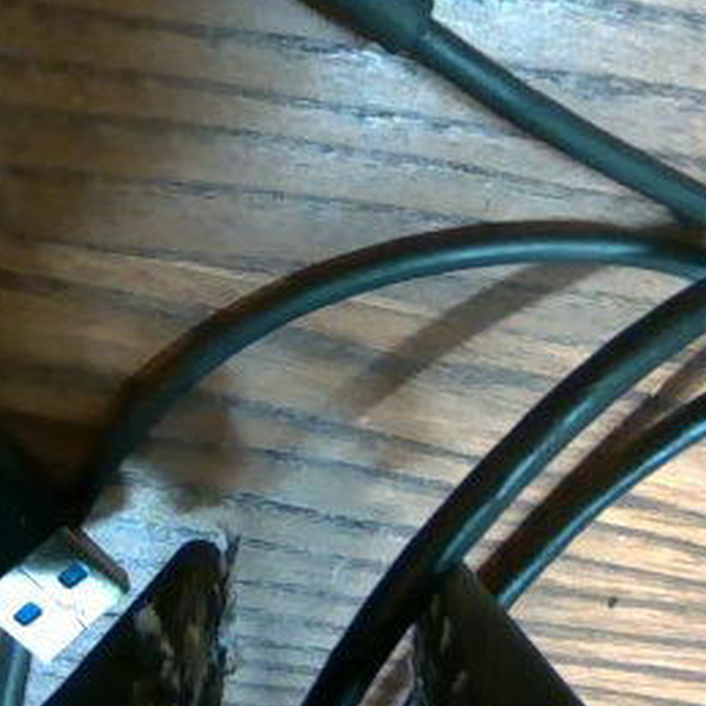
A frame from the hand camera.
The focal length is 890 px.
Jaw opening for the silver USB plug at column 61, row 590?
~1.3 cm.
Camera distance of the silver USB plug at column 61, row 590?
~9.4 cm.
